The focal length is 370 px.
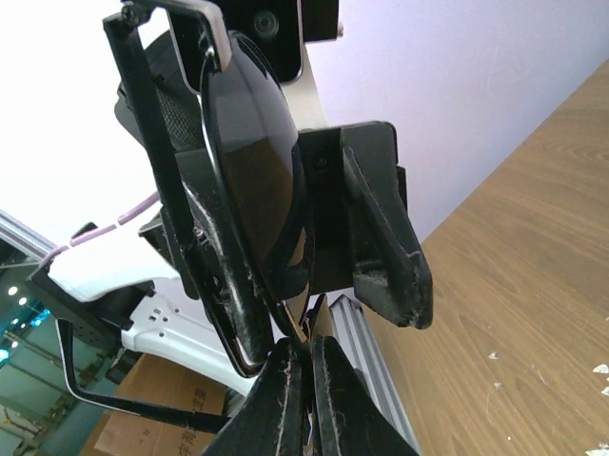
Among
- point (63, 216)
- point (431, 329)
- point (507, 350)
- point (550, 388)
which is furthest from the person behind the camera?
point (63, 216)

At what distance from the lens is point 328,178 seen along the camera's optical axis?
14.9cm

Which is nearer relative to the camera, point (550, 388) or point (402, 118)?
point (550, 388)

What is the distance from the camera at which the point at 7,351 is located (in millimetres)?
2984

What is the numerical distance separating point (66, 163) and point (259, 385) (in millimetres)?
714

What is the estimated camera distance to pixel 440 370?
46.8 centimetres

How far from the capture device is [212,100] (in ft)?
0.23

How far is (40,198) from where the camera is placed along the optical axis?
2.159 feet

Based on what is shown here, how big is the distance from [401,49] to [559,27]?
0.27 metres

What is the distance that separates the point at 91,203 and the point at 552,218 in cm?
73.6

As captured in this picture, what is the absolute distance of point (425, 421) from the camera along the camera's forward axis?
43.6 cm

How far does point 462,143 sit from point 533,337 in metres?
0.40

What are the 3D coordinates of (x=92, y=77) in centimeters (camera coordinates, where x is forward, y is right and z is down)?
(58.6, -33.9, -24.2)

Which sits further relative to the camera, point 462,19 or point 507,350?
point 462,19

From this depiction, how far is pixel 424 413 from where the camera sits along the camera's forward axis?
1.457ft

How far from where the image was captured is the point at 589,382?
330mm

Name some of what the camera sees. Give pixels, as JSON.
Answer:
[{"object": "sunglasses", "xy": [252, 161]}]

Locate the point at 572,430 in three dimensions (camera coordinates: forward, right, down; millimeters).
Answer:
(317, 229, 173)
